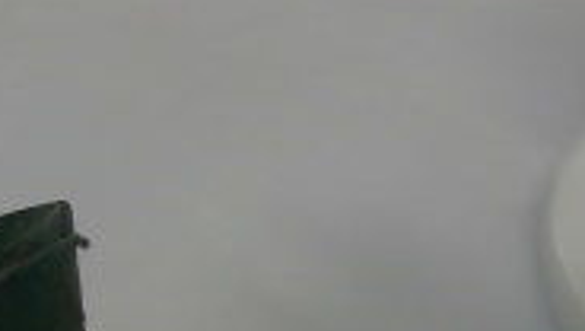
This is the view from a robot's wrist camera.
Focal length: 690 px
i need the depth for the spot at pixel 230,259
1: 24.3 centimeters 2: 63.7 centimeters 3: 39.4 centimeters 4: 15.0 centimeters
1

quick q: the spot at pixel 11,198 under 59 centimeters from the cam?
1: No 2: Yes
2

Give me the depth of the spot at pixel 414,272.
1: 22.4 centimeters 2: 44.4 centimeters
1

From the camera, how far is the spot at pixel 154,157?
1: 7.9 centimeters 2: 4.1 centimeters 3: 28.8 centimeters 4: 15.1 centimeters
3

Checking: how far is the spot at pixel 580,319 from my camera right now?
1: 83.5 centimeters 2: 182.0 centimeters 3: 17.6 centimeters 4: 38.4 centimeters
3

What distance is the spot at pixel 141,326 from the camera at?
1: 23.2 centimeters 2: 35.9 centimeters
1

